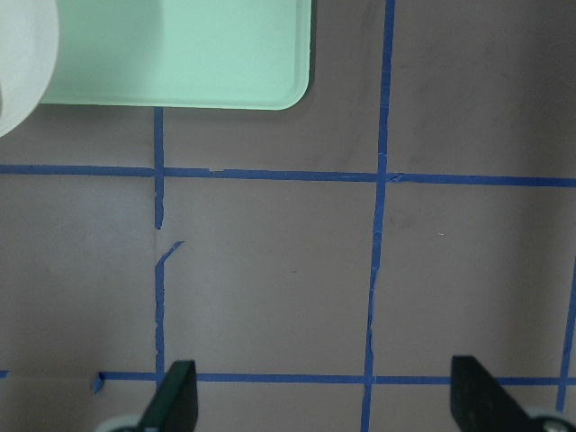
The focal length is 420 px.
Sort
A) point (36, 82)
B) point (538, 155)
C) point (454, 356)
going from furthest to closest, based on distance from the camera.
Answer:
point (454, 356)
point (538, 155)
point (36, 82)

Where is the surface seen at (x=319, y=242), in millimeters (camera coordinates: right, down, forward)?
(33, 28, 467)

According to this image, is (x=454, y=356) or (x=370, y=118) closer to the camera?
(x=370, y=118)

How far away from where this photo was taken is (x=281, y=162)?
454 mm

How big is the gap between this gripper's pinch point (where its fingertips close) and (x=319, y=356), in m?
0.340

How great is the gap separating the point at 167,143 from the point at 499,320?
0.425 metres

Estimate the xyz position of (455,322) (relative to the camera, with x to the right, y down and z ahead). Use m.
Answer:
(0.193, 0.122, 0.483)

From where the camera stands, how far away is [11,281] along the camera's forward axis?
0.463 metres

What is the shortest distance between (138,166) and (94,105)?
76 mm

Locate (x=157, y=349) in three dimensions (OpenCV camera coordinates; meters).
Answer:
(-0.150, 0.151, 0.477)

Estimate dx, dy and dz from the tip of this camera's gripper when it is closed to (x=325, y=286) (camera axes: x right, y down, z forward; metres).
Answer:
(0.029, 0.021, 0.313)

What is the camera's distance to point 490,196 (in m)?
0.465

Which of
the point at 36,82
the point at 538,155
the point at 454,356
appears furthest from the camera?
the point at 454,356

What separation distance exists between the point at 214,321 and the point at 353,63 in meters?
0.322

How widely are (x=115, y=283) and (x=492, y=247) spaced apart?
0.426 metres

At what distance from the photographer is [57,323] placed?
47.0 cm

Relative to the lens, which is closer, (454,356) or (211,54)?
(211,54)

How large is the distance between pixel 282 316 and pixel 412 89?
288mm

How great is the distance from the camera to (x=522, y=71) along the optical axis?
0.448m

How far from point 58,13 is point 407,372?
21.42 inches

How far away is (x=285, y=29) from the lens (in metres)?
0.433

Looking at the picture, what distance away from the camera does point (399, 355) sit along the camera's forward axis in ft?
1.594

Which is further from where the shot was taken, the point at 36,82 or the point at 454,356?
the point at 454,356

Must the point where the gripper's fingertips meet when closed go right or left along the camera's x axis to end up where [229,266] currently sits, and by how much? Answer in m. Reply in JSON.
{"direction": "left", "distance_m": 0.079}

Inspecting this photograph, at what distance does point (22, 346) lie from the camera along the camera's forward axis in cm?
47.3

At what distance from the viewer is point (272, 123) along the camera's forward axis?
1.471ft

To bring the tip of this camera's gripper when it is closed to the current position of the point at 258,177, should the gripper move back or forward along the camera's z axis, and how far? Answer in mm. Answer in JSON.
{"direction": "forward", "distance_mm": 294}
